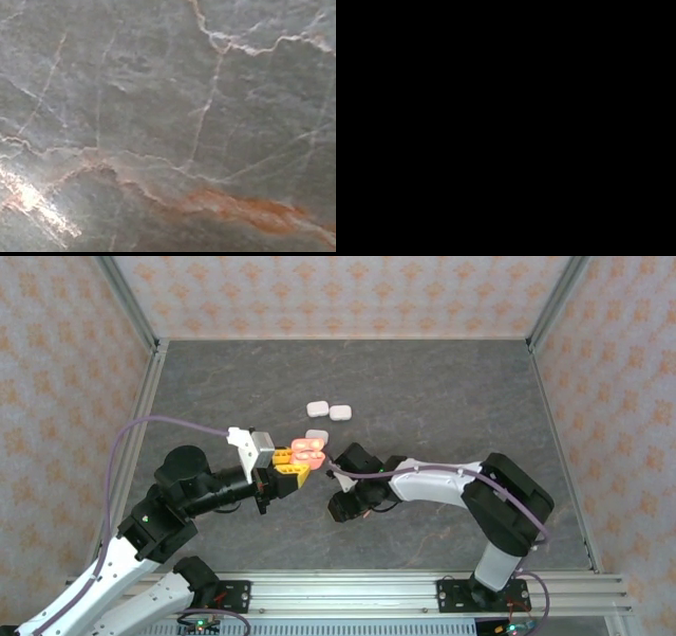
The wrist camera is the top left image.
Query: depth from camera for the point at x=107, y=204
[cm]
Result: around 9.2 centimeters
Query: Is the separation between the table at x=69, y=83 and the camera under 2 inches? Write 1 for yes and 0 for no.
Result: 0
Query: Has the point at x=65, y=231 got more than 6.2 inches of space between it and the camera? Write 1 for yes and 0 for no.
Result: 0
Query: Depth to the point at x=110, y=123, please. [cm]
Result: around 9.2 centimeters
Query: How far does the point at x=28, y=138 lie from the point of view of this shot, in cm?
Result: around 9.5 centimeters
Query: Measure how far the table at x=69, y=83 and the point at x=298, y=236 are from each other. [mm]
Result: around 53 millimeters
